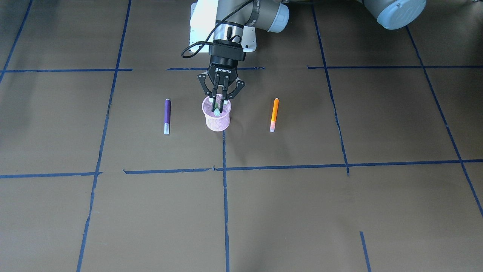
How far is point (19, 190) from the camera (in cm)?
78.1
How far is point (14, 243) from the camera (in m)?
0.724
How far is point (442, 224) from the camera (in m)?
0.792
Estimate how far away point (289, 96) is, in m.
0.961
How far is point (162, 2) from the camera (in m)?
1.121
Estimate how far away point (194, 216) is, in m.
0.773
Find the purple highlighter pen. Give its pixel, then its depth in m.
(167, 111), 0.902 m
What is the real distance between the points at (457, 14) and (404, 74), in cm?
50.2
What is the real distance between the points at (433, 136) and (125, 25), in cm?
124.1
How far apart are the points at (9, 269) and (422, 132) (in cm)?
133.2
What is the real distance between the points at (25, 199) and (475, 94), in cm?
160.1
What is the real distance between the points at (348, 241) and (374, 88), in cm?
57.8
